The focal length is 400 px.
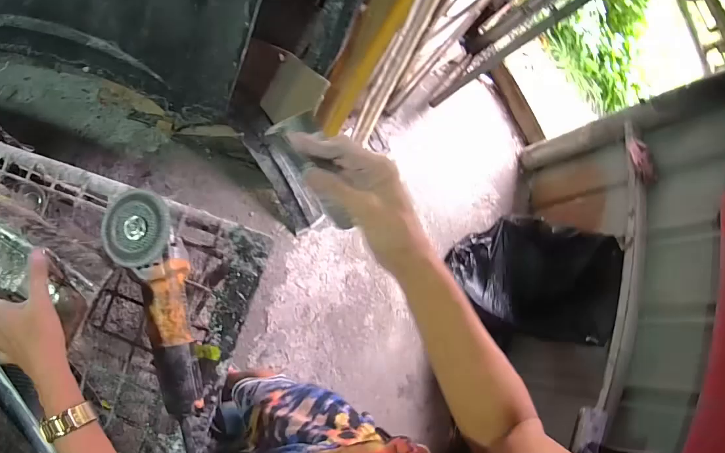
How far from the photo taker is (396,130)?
1752 mm

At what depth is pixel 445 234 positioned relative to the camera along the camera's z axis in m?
1.77

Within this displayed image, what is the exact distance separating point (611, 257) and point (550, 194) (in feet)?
2.21

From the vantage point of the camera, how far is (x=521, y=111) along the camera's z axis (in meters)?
2.01

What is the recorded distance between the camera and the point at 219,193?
1.41 m

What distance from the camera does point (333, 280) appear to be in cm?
149.0

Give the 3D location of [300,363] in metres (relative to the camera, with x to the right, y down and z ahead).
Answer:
(-0.216, 0.492, 1.373)

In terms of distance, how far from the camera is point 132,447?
0.43m

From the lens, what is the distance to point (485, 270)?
5.514ft

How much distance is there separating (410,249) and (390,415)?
130.3 cm

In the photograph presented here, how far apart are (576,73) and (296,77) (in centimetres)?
210.6

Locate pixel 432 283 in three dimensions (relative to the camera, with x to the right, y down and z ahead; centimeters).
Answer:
(6.1, 4.7, 34.2)

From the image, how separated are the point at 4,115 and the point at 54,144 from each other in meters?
0.30

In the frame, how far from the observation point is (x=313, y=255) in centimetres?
148.6

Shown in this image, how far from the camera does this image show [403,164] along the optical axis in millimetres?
1755

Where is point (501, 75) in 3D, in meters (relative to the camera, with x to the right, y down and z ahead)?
(0.803, -0.856, 2.062)

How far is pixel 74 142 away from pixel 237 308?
1.20 m

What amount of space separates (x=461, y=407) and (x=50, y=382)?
1.263ft
